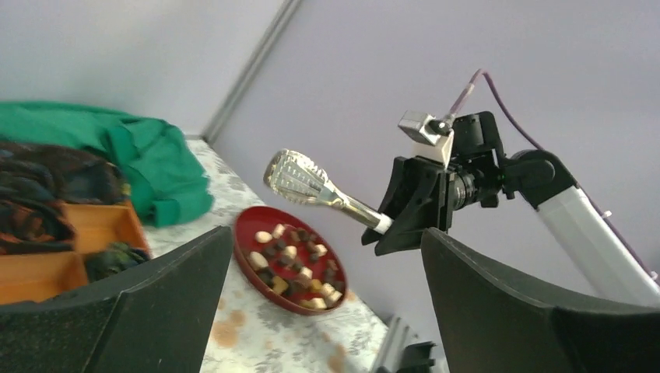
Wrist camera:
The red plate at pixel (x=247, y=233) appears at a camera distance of 28 inches.
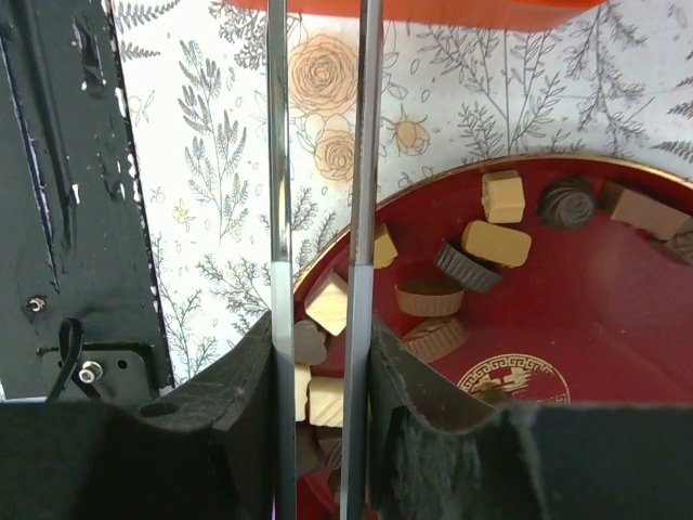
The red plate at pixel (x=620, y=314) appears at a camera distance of 11 inches.
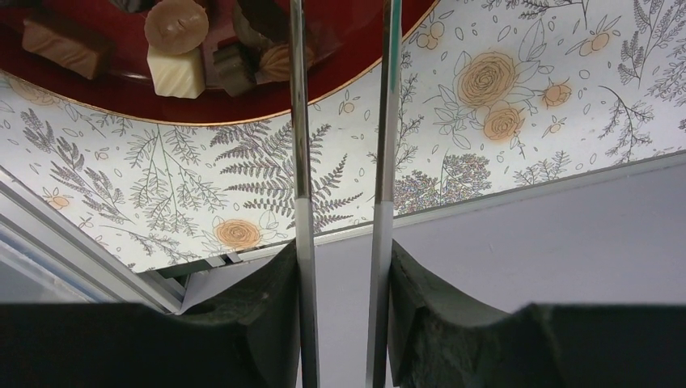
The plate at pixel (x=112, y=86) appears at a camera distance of 8 inches.
